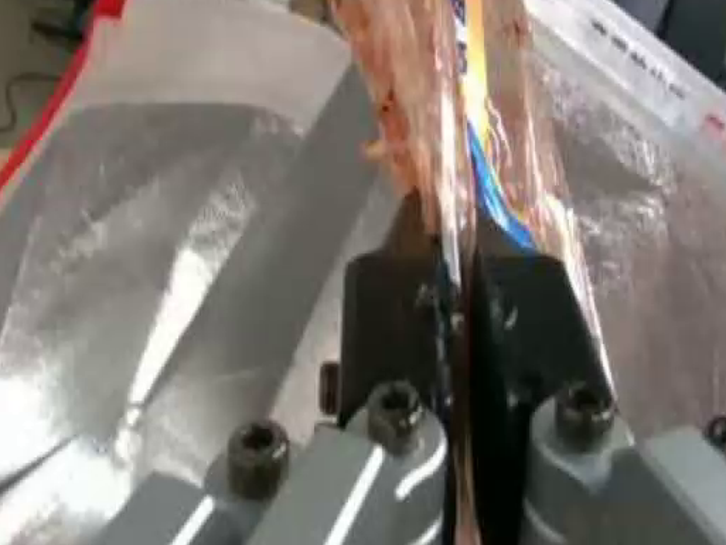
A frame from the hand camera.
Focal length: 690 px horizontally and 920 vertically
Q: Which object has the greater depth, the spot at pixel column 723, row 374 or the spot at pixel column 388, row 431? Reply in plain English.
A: I'd go with the spot at pixel column 723, row 374.
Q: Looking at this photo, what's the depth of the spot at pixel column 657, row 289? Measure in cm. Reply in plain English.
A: 30.3 cm.
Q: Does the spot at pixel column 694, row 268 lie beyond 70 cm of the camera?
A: No
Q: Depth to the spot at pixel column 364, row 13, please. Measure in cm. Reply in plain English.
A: That's 13.6 cm.
